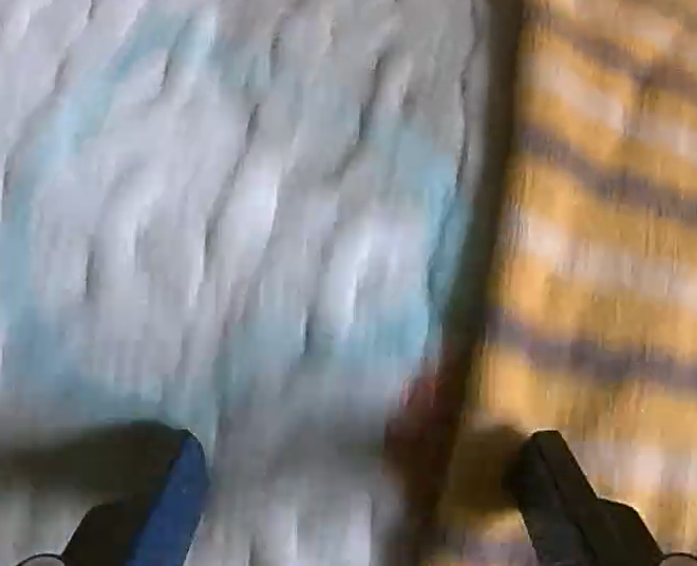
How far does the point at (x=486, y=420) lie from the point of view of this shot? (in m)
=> Somewhere near 0.116m.
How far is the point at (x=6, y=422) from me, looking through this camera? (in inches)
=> The point at (x=6, y=422) sits about 4.2in away.
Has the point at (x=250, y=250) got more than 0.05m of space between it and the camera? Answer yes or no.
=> yes
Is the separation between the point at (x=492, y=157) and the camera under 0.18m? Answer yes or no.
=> yes
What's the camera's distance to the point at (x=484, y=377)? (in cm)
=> That's 11.8cm.
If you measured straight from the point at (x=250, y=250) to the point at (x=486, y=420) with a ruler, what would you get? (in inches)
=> Straight line: 2.1in.
